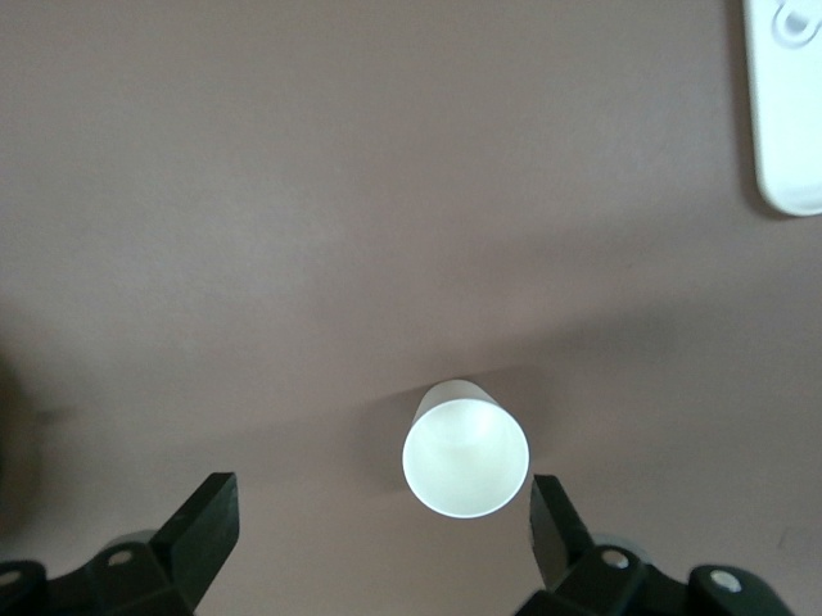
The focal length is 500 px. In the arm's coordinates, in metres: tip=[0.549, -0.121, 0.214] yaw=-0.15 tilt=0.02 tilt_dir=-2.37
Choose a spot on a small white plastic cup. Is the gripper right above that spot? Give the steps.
Small white plastic cup: pixel (466, 448)
Where the gripper would land: (405, 365)
Offset right in the image ≈ 0.046 m
Offset up in the image ≈ -0.065 m
Image right, in the arm's axes = (cos(yaw), sin(yaw)) = (cos(-0.15), sin(-0.15)) = (0.989, -0.149)
Image up, in the arm's axes = (-sin(yaw), cos(yaw)) = (0.149, 0.989)
Move = offset right * image right + offset up * image up = 0.046 * (0.989, -0.149) + (-0.065) * (0.149, 0.989) = (0.036, -0.071) m
Target = tip + move = (0.549, -0.121) + (0.036, -0.071) = (0.585, -0.192) m
Distance to move = sqrt(0.036^2 + (-0.071)^2) = 0.080 m
Lined up (within 0.02 m)? 0.080 >= 0.02, so no
